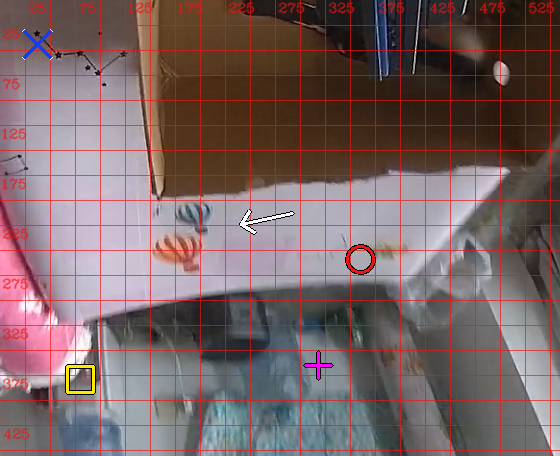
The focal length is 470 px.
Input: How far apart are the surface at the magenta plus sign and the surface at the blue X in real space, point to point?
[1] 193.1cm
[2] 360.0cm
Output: 1
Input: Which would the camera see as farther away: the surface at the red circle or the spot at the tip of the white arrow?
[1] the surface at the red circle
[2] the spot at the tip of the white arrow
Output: 1
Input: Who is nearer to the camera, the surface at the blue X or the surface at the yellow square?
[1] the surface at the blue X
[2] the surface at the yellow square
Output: 1
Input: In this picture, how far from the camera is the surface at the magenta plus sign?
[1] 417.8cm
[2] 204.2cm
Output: 2
